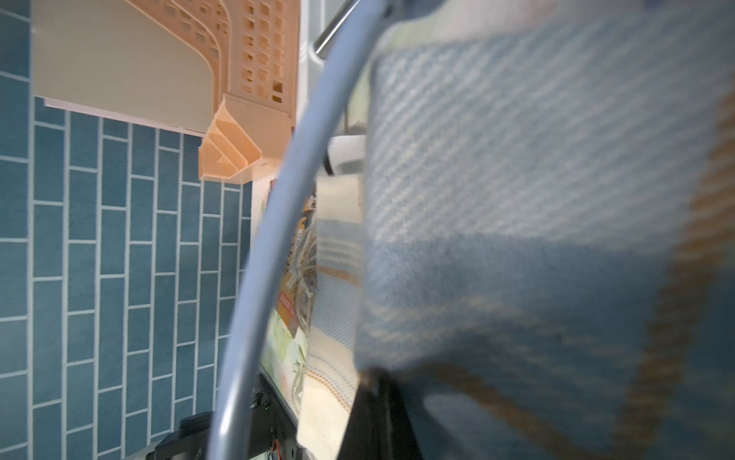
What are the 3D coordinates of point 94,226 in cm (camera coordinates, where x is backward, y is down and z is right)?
(-49.2, -2.2, -52.8)

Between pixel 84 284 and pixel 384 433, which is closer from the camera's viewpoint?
pixel 384 433

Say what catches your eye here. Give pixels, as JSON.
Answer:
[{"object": "hanger", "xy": [278, 238]}, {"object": "scarf", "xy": [517, 200]}]

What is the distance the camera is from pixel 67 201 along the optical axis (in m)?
0.47

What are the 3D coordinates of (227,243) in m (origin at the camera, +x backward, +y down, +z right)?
(-0.637, 0.011, -0.355)

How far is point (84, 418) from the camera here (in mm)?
503

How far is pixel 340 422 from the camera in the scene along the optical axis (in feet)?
0.76

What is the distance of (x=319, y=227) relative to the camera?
0.807 feet

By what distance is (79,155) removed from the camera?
1.548 ft

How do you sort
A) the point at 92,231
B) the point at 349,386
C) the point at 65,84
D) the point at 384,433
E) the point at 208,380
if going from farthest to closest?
the point at 208,380
the point at 92,231
the point at 65,84
the point at 349,386
the point at 384,433

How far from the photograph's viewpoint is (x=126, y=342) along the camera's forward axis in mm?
536

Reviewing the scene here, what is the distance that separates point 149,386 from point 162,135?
507 millimetres

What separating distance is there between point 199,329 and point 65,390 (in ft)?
0.72

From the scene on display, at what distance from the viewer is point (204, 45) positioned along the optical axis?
1.463 feet

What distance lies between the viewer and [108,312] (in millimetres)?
514

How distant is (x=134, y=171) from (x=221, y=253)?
225mm

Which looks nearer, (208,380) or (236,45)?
(236,45)

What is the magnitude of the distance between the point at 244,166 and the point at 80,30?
27.3 cm
